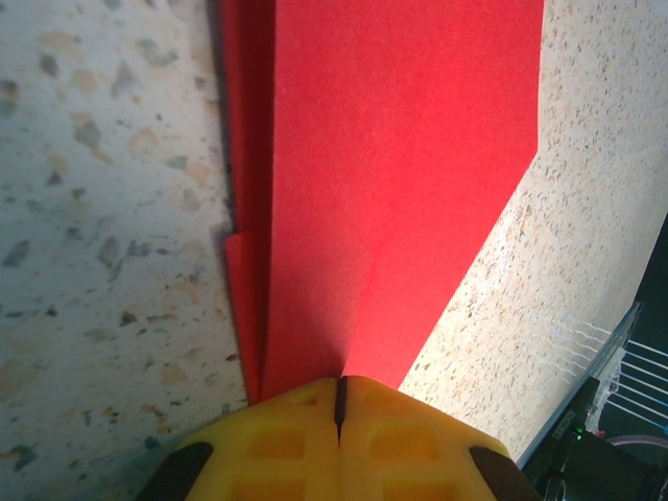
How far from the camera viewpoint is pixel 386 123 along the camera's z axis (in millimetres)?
73

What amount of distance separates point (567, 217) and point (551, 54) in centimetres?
8.9

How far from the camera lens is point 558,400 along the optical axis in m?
0.333

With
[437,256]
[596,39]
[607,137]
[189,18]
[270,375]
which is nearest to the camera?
[189,18]

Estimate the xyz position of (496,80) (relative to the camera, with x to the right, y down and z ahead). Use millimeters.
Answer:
(39, -40, 96)

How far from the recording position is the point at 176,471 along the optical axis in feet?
0.182

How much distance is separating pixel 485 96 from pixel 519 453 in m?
0.279

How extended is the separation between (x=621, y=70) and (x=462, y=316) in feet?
0.442

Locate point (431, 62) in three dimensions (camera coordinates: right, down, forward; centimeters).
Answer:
(1.9, -3.6, 7.8)

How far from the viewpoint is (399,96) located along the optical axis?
74 millimetres

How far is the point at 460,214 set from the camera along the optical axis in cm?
10.5

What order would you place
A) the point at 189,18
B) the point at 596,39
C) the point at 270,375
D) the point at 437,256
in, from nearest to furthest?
the point at 189,18
the point at 270,375
the point at 437,256
the point at 596,39

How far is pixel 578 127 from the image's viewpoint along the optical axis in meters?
0.158

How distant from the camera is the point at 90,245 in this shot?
1.90 inches

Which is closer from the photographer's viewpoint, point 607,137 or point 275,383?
point 275,383

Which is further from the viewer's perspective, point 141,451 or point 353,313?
point 353,313

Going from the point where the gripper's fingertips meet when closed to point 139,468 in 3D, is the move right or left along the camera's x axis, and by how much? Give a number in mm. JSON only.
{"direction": "left", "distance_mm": 32}

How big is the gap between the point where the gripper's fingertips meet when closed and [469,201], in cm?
5.9

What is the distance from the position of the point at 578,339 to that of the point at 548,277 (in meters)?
0.157

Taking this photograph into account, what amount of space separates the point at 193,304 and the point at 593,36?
0.519 feet

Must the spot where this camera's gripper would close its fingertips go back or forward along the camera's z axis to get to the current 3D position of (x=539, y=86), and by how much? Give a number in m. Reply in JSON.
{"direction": "forward", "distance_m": 0.018}

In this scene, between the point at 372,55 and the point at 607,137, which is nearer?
the point at 372,55

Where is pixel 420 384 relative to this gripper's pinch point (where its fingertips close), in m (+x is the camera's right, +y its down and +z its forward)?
(0.026, 0.008, 0.035)

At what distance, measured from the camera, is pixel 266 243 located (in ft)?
0.210

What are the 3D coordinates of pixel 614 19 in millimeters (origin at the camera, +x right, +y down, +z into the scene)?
(103, -84, 147)

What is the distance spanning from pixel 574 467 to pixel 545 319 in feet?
0.708

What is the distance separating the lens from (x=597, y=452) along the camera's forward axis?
34.3cm
